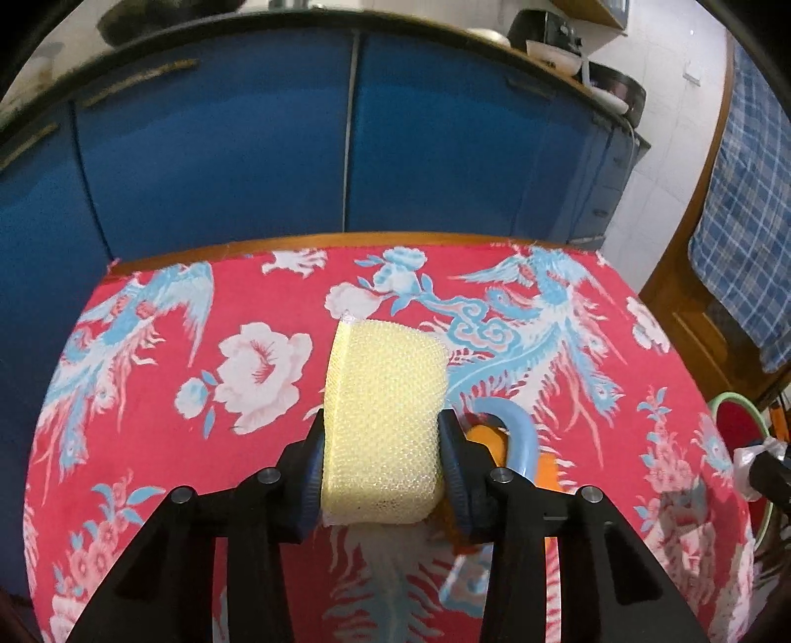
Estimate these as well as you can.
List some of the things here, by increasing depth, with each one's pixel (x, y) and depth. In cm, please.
blue cabinet: [444, 139], 44.0 cm
blue cabinet: [573, 144], 57.5 cm
blue cabinet: [618, 157], 70.7 cm

